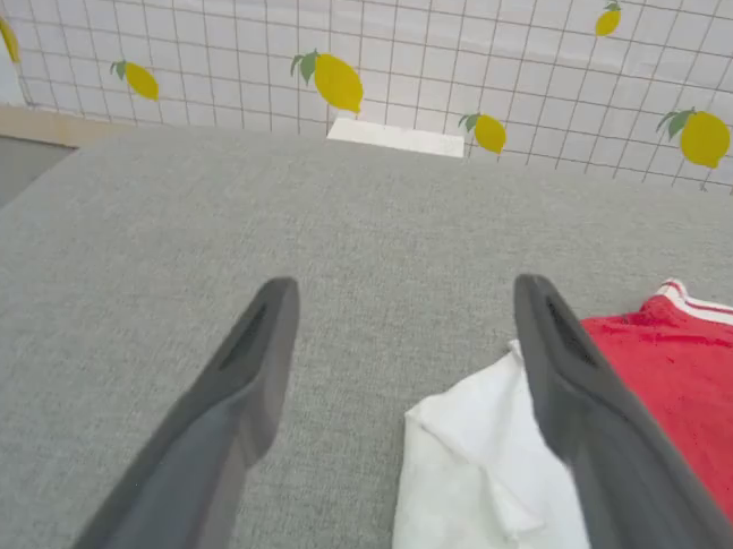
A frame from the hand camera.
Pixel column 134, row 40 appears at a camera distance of 88.7 cm.
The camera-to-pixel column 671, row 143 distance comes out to 85.5 cm.
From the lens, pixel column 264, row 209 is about 33.0 cm away.
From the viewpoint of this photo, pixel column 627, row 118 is 84.0 cm away.
